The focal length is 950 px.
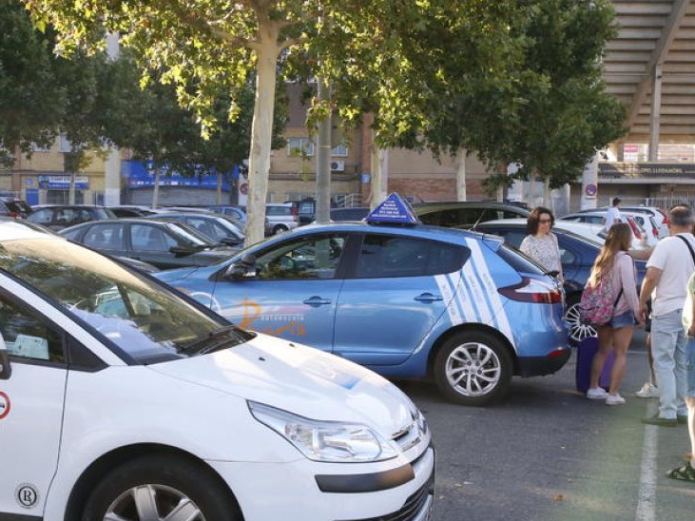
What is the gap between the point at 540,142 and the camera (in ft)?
78.0

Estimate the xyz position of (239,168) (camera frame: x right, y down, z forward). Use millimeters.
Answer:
(-5389, -4557, 46972)

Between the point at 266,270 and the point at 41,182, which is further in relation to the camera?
the point at 41,182

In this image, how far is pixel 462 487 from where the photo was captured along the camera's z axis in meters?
5.78

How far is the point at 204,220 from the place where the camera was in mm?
20240

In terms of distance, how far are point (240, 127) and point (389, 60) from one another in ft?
99.3

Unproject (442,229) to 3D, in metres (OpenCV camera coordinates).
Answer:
(0.82, -0.27, 8.21)

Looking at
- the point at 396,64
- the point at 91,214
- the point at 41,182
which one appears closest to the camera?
the point at 396,64

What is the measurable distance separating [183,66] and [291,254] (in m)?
7.17

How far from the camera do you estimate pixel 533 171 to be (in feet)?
97.4

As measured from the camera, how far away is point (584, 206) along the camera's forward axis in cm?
5251

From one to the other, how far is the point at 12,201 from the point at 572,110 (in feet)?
51.5

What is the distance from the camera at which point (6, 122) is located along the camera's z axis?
78.9 ft

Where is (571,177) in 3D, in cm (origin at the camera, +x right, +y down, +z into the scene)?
(761, -283, 3262)

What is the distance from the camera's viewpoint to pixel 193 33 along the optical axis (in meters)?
14.0

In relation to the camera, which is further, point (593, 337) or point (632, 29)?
point (632, 29)

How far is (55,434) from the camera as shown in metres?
3.68

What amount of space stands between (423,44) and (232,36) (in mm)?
2666

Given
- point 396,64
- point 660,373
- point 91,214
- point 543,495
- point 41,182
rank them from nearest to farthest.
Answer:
point 543,495 < point 660,373 < point 396,64 < point 91,214 < point 41,182

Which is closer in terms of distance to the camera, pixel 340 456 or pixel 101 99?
pixel 340 456

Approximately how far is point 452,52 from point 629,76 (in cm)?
4995

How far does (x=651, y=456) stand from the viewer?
6.69 metres

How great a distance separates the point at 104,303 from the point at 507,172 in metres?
29.3
